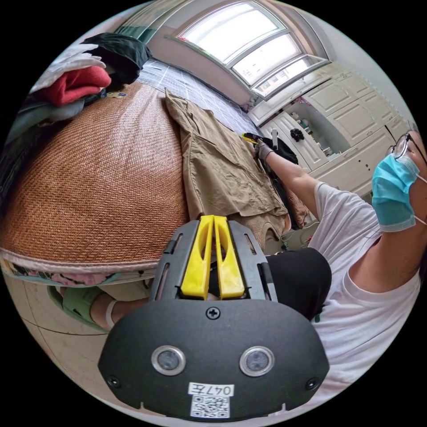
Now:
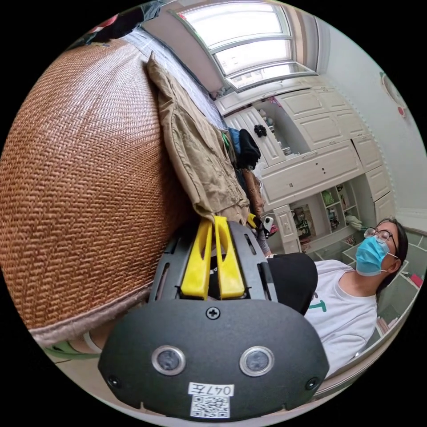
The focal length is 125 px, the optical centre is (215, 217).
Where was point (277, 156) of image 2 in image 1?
[318, 158]
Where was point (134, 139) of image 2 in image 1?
[158, 173]
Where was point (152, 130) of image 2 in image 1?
[172, 163]
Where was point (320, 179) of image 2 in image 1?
[366, 177]
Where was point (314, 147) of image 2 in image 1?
[354, 141]
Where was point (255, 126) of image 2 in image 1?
[291, 131]
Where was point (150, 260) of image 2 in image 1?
[163, 245]
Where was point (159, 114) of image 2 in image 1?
[179, 148]
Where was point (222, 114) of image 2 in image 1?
[257, 125]
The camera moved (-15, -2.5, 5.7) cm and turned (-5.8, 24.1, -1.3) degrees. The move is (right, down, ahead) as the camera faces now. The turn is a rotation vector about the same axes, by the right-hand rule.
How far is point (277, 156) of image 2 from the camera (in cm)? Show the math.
In image 1: (318, 158)
Lens distortion: too large to triangulate
Depth ≈ 241.3 cm
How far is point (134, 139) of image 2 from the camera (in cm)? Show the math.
In image 1: (158, 173)
Lens distortion: too large to triangulate
Depth ≈ 18.6 cm
